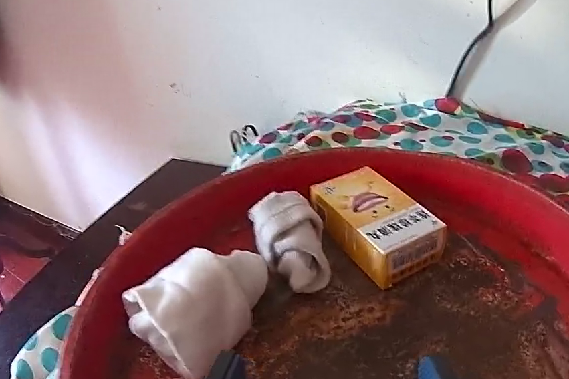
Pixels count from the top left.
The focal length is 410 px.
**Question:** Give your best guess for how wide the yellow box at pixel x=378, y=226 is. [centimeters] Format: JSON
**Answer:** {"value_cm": 5.7}

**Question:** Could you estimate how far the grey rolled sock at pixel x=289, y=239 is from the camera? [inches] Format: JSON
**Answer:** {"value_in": 9.3}

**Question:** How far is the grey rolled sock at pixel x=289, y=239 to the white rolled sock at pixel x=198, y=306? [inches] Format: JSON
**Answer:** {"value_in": 2.8}

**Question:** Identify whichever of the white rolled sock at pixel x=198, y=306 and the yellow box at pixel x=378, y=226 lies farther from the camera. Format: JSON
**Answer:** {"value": "yellow box"}

